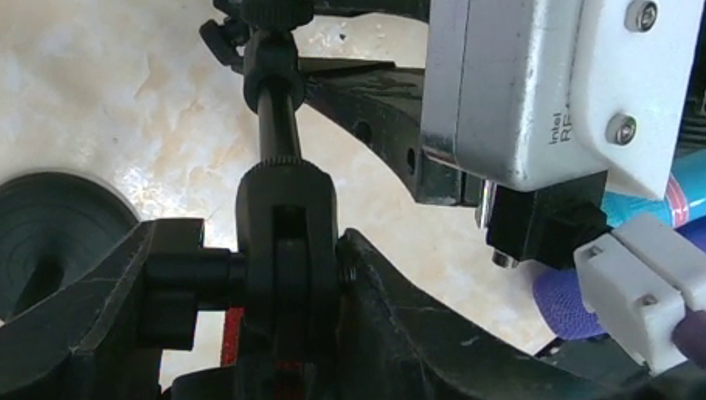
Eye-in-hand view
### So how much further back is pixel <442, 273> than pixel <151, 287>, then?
332mm

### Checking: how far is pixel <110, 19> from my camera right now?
339mm

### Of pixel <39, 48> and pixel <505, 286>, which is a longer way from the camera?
pixel <505, 286>

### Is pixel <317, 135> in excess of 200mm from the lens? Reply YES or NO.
YES

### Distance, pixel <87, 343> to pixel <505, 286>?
387mm

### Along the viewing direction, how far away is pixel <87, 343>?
80mm

